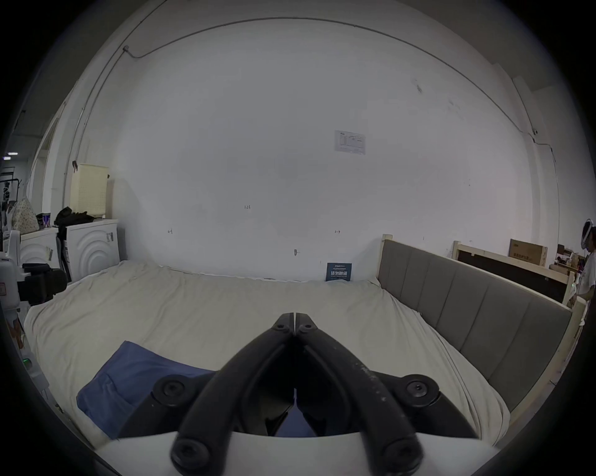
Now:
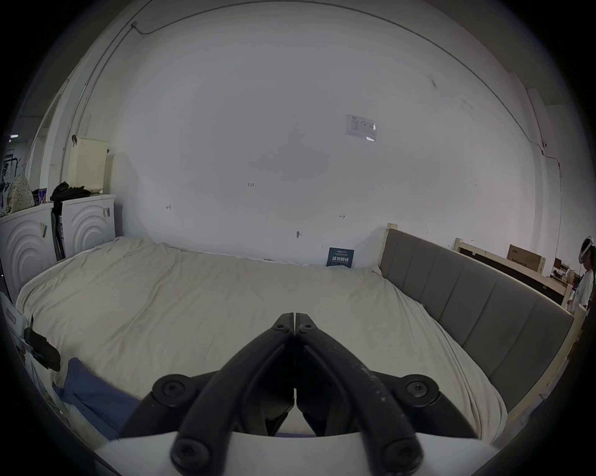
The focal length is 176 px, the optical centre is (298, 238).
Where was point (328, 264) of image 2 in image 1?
[327, 279]
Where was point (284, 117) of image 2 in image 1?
[275, 140]
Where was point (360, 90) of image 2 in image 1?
[346, 105]
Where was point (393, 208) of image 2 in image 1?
[387, 219]
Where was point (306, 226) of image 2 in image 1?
[303, 243]
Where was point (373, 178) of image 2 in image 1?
[365, 191]
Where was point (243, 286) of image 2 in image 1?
[244, 306]
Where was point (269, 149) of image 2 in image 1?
[263, 172]
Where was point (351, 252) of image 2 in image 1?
[349, 265]
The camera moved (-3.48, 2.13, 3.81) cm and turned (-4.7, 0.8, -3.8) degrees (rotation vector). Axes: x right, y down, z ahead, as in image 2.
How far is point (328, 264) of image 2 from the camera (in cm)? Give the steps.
In image 1: (327, 279)
Lens distortion: small
Without the rotation = (327, 279) rotated by (4.7, -0.8, 3.8) degrees = (322, 266)
Shift in x = 322 - 328 = -6 px, too small to triangulate
Depth ≈ 119.2 cm
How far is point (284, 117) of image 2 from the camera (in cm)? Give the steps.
In image 1: (275, 140)
Lens distortion: too large to triangulate
Depth ≈ 97.1 cm
